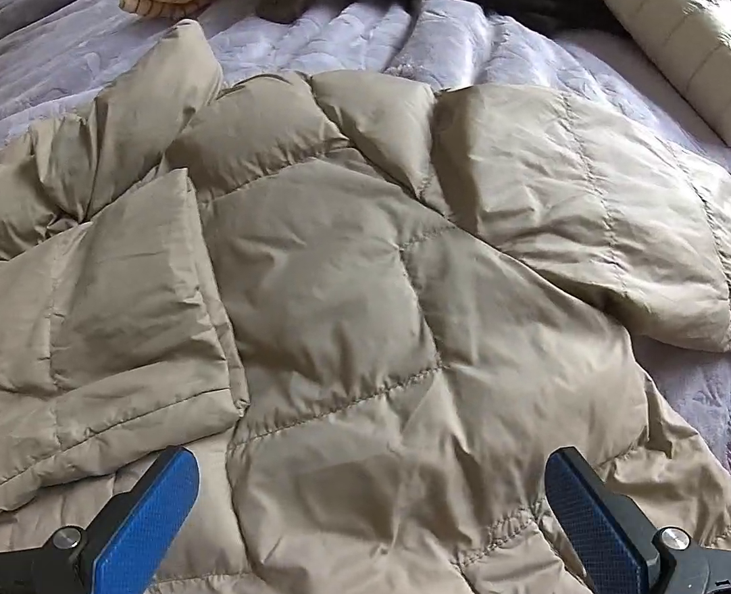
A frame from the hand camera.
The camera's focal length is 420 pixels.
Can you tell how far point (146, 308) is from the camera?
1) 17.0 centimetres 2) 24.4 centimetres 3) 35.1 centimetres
1
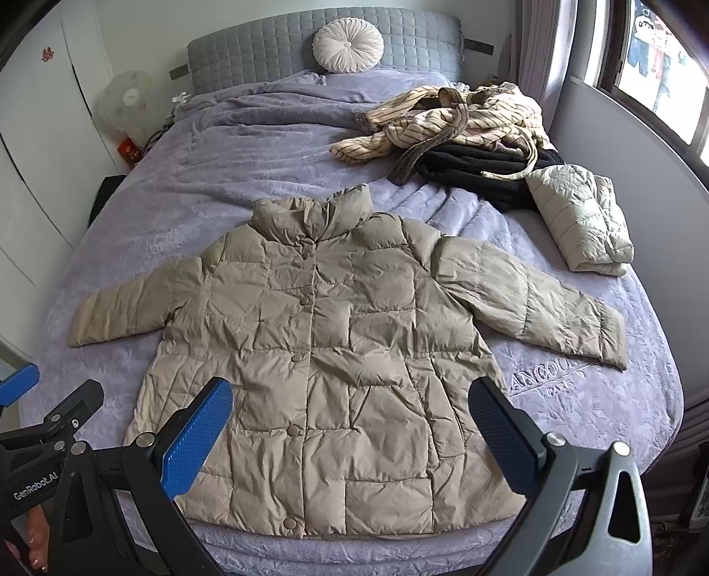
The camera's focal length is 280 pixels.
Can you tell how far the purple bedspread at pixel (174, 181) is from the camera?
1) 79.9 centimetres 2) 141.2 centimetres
1
